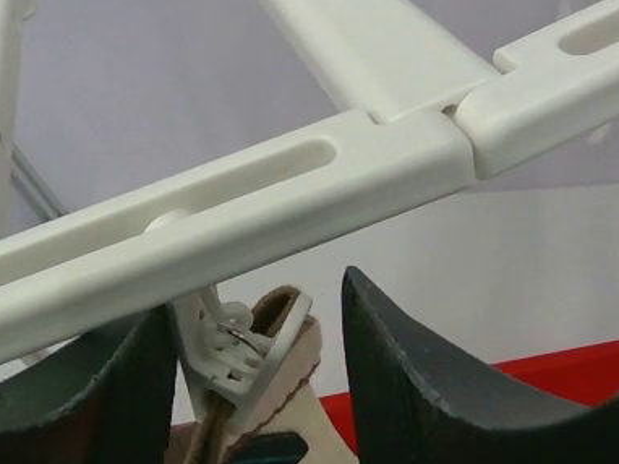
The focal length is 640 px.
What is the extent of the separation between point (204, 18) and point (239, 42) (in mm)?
46

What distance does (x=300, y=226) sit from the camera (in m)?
0.104

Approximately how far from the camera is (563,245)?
2.231 feet

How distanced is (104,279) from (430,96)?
66 mm

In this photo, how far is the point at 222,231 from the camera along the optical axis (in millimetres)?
97

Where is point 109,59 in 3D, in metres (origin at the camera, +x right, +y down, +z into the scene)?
(-0.245, -0.211, 0.747)

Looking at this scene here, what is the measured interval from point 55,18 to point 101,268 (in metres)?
0.728

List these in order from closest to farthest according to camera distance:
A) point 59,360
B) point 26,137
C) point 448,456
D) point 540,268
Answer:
point 448,456, point 59,360, point 540,268, point 26,137

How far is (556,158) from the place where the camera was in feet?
2.310

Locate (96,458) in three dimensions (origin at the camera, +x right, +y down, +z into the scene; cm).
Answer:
(-2.6, 2.8, 7.7)

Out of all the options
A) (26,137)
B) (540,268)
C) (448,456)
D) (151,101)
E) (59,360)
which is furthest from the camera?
(26,137)

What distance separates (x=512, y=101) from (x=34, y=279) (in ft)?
0.275

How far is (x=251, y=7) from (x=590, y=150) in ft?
1.280

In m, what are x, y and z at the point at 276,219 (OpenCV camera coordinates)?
(-0.005, -0.002, 0.102)

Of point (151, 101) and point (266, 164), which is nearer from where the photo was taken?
point (266, 164)

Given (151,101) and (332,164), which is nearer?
(332,164)

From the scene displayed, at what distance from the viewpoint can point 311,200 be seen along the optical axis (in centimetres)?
10.4

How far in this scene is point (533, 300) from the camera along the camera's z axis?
64.7 centimetres

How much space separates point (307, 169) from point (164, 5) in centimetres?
63.2

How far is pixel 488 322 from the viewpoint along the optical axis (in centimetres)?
64.8

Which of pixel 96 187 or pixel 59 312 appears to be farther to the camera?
pixel 96 187

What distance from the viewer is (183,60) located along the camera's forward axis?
724mm

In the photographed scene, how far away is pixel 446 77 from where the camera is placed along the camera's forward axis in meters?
0.119
